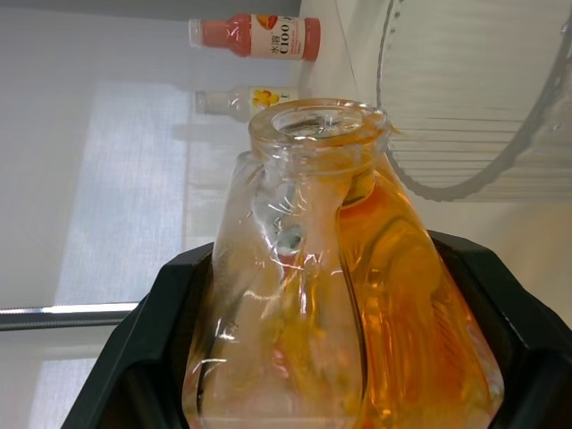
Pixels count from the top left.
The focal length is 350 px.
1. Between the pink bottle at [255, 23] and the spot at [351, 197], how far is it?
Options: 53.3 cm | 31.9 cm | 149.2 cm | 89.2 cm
53.3 cm
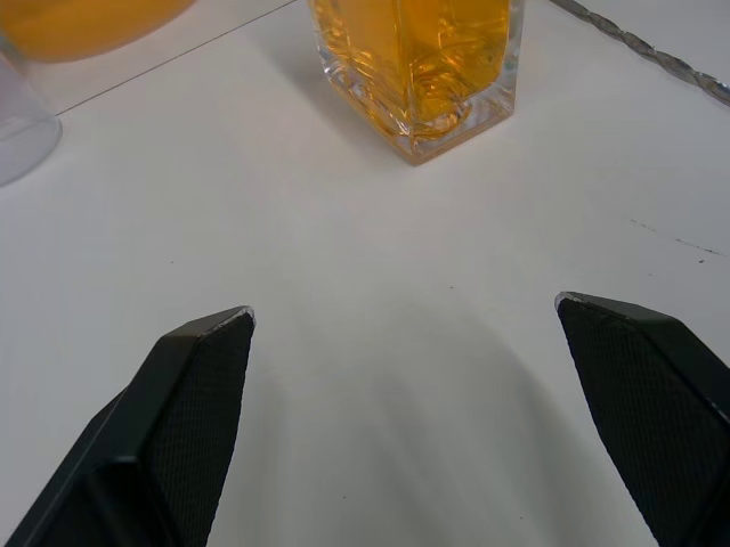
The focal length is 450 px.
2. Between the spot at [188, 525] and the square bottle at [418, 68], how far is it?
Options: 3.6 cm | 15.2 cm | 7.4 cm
15.2 cm
